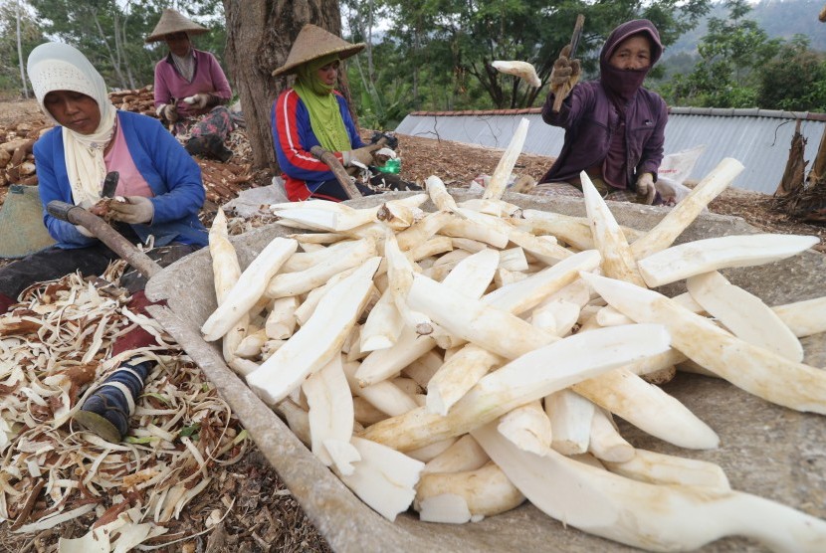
the woman wearing conical hat at (318,121), width
Answer:
0.4m.
How long does the conical straw hat at (316,48) measure from end to end?
Answer:
0.4m.
